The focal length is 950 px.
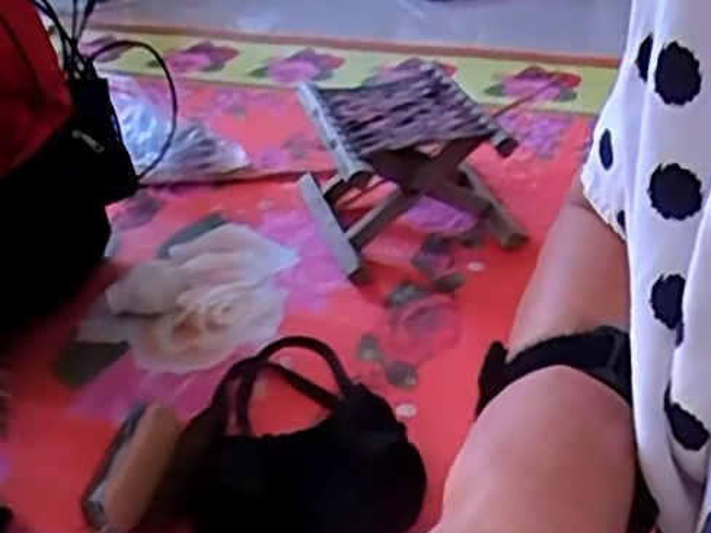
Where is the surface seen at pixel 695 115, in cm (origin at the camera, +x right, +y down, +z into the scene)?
(9.7, -4.3, 26.5)

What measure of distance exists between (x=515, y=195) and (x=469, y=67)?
43.0cm

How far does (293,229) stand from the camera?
4.373ft

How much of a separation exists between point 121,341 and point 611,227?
834 millimetres

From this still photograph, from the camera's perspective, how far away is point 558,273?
0.386 metres

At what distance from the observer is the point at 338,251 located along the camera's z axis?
4.083ft

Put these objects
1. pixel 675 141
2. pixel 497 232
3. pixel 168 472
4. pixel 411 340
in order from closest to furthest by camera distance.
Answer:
1. pixel 675 141
2. pixel 168 472
3. pixel 411 340
4. pixel 497 232

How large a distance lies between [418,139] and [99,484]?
0.569 metres

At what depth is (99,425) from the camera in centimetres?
108.9

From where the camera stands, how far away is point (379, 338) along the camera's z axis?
1111 mm

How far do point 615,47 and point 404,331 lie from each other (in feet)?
5.645

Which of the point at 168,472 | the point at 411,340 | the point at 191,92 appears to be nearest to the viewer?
the point at 168,472

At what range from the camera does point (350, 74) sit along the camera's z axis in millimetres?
1753

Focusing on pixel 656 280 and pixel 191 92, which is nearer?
pixel 656 280

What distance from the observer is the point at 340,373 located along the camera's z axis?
1018 millimetres

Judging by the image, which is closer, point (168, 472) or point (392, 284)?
point (168, 472)

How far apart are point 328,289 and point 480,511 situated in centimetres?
93.9

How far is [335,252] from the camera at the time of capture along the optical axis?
1.240m

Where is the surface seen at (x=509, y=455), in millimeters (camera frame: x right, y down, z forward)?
(46, 56, 280)

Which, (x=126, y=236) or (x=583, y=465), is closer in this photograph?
(x=583, y=465)

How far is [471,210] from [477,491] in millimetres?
1058

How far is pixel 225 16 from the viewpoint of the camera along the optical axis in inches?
108.78

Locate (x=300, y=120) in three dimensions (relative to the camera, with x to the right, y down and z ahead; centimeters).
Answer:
(-8.9, -24.1, 159.1)
